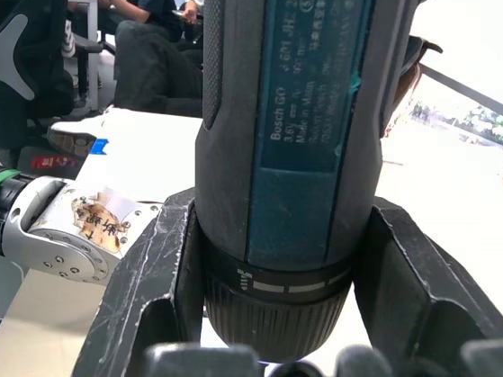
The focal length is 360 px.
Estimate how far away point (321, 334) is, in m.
0.082
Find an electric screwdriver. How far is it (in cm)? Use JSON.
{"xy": [307, 30], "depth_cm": 5.4}
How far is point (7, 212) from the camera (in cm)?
22.8
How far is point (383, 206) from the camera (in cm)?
7.6
